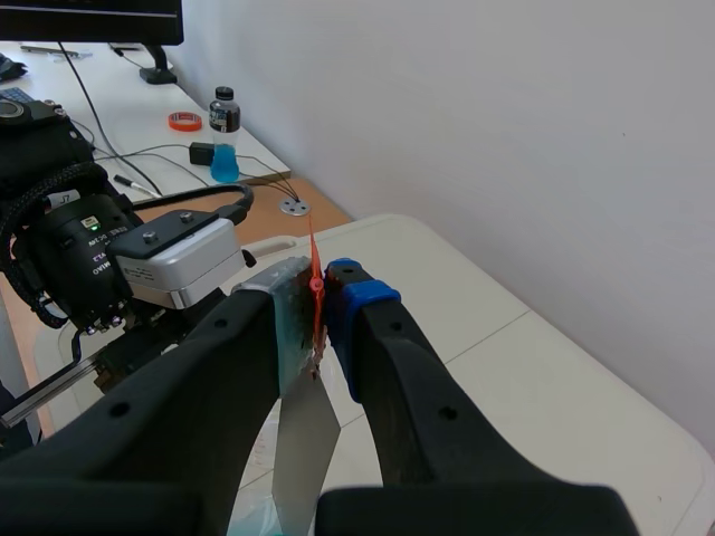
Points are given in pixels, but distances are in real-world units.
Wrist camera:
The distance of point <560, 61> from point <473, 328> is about 389 millimetres.
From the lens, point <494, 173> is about 736 millimetres away.
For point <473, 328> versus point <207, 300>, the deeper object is point <473, 328>.
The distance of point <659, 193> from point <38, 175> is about 641 millimetres.
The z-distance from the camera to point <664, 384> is 619 millimetres.
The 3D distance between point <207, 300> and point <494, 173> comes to 602 millimetres.
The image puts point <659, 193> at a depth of 553 millimetres.
